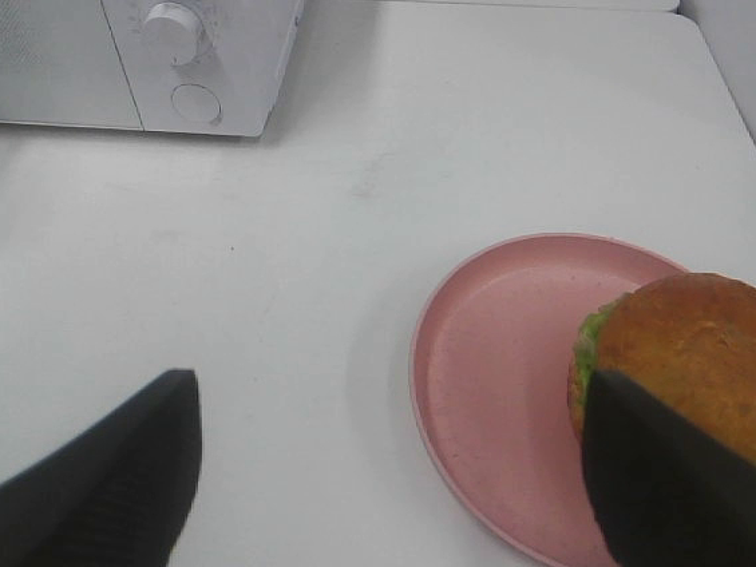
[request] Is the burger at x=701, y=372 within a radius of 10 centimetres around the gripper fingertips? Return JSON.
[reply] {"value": false}
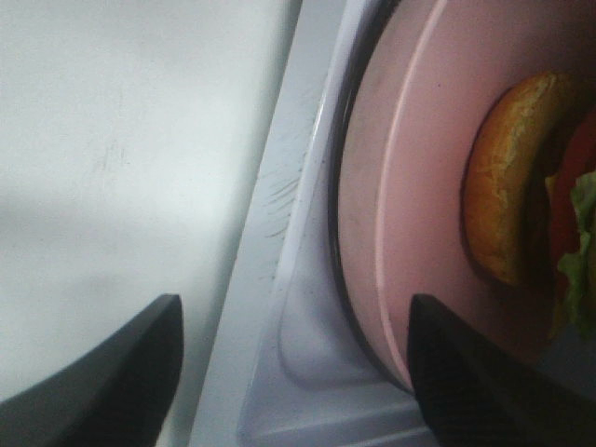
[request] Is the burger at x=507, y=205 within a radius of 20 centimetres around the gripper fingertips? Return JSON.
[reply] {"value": true}
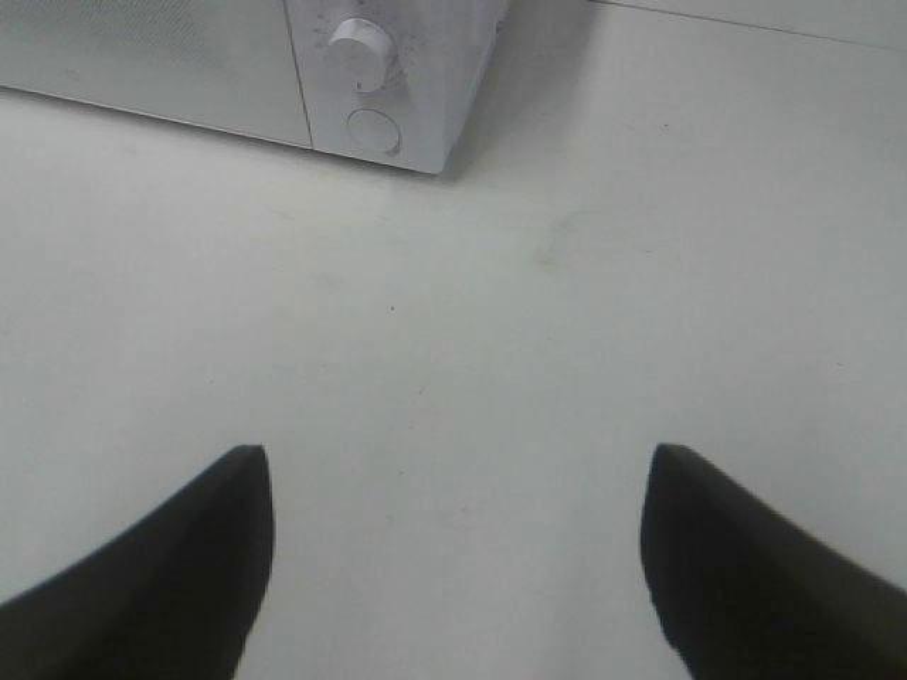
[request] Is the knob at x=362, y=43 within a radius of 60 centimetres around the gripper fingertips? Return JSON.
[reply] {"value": true}
